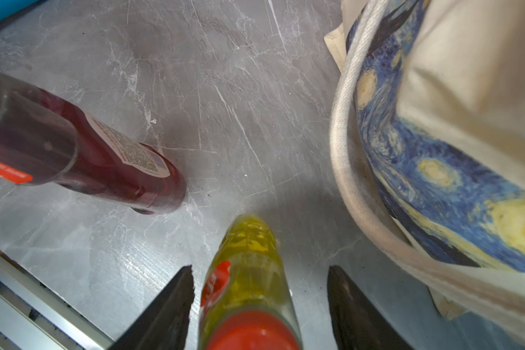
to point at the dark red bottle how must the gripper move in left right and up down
Left by 10.3 cm and up by 5.1 cm.
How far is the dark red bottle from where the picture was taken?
~9.7 cm.
